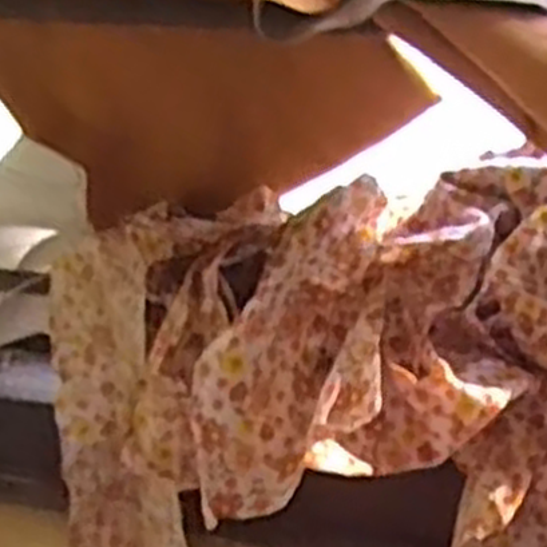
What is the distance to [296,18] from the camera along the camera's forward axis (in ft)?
1.243

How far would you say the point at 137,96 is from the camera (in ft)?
1.620

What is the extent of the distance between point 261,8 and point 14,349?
290mm

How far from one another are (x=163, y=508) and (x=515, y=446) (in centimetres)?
18.6

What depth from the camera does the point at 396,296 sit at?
17.41 inches

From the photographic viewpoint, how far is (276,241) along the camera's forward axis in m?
0.456

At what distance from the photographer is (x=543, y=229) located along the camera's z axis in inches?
16.64

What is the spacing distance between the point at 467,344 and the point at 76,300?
7.41 inches

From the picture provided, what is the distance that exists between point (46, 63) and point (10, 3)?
1.26 inches

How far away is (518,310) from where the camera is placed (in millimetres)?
421

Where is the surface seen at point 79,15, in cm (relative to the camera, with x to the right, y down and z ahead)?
(-8.8, -11.8, 48.8)

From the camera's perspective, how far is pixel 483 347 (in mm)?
440

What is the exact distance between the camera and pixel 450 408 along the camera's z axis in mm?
402

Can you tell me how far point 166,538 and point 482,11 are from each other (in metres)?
0.307

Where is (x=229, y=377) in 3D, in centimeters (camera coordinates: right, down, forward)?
(-1.7, 4.0, 41.6)

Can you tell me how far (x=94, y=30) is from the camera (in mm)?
489

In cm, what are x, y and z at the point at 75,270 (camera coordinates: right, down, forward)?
(-9.2, -0.2, 50.5)
